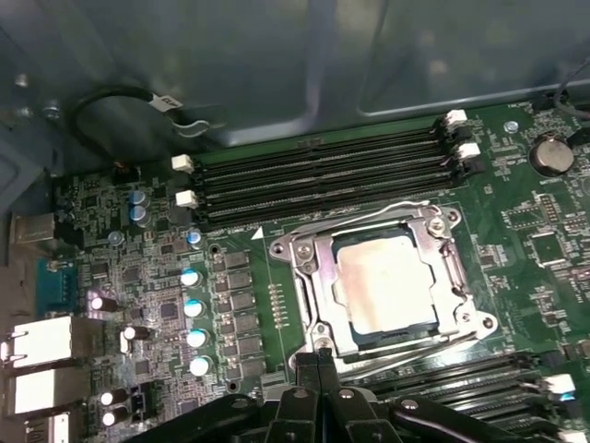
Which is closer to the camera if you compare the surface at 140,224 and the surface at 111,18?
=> surface at 111,18
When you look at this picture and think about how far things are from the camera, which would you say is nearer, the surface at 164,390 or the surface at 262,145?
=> surface at 164,390
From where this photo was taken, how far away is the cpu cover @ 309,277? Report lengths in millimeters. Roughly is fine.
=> 179
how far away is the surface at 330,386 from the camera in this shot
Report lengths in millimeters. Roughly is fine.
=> 124
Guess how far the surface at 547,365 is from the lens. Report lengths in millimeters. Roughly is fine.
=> 157
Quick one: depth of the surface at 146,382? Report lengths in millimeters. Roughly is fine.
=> 166
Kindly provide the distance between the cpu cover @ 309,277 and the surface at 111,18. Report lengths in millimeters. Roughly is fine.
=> 131
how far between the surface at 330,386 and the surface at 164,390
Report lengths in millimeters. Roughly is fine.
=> 87
